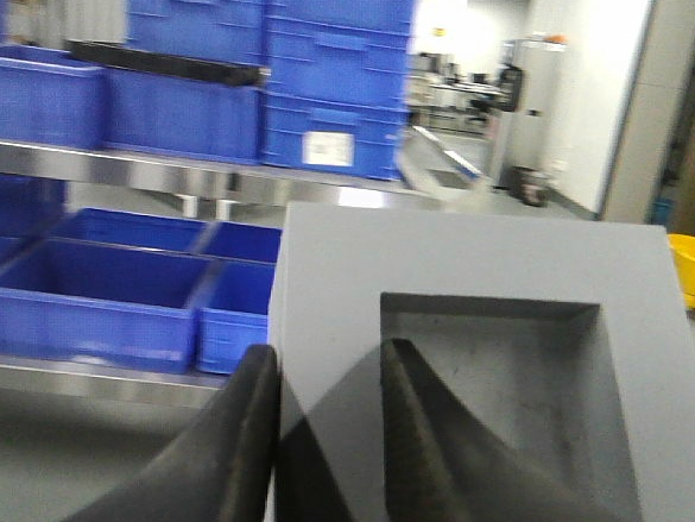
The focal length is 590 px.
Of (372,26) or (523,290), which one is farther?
(372,26)

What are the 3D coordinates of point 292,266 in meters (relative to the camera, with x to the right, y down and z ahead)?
(-0.012, 0.001, 0.124)

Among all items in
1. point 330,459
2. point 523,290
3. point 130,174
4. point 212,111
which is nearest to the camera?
point 330,459

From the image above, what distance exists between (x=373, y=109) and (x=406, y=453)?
3.972 ft

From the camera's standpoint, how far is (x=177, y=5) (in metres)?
1.210

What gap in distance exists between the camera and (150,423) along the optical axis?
177.8 centimetres

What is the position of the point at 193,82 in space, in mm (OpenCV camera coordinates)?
(-320, -371, 1197)

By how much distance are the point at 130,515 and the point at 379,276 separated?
0.076 m

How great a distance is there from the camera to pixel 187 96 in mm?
1212

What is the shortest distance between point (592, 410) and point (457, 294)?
3.9 centimetres

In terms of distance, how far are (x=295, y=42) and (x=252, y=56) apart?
12.1cm

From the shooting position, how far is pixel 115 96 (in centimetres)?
121.6

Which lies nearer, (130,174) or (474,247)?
(474,247)

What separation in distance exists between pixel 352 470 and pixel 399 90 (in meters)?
1.210

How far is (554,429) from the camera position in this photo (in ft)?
0.446

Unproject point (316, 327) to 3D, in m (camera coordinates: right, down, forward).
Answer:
(-0.006, 0.013, 0.118)

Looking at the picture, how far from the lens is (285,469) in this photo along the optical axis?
0.115m

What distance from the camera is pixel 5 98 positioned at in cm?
111.4

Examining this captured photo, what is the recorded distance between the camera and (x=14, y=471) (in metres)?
1.519

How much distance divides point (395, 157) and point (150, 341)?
0.682 m

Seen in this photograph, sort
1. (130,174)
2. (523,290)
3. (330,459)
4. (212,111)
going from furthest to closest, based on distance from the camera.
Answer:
(212,111) → (130,174) → (523,290) → (330,459)

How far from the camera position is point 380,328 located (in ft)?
0.430

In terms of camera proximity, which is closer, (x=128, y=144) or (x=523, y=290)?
(x=523, y=290)
